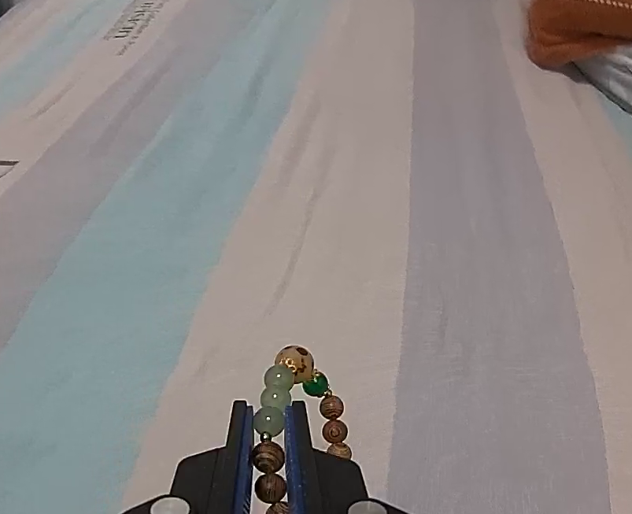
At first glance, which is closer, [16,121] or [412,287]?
[412,287]

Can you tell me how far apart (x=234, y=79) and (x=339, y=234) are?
34.3 centimetres

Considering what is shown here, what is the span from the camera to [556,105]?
1.942 feet

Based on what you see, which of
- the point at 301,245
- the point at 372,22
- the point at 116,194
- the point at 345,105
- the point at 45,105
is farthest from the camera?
the point at 372,22

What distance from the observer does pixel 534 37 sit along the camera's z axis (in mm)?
650

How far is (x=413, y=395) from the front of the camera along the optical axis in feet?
0.977

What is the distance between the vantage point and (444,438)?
27.7 centimetres

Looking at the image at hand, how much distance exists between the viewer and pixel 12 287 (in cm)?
36.9

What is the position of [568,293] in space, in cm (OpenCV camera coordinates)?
(20.7, 2.6, 35.9)

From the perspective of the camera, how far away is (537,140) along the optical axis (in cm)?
52.5

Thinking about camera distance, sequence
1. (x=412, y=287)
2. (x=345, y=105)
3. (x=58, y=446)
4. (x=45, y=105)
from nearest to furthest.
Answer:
(x=58, y=446), (x=412, y=287), (x=345, y=105), (x=45, y=105)

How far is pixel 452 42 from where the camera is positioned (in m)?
0.701

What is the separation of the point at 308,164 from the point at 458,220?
159mm

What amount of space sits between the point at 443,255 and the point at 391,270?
0.049m

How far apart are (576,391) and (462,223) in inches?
7.14

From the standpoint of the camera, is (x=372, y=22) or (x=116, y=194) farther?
(x=372, y=22)

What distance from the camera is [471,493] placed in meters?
0.250

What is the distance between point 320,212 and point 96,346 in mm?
220

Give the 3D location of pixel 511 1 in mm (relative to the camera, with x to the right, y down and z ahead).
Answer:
(390, -506, 807)

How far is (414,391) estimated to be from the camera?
0.984 ft

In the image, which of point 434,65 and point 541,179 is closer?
point 541,179

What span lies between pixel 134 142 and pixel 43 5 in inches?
29.31

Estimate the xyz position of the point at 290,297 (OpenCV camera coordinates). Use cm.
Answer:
(-1.9, 3.0, 35.7)
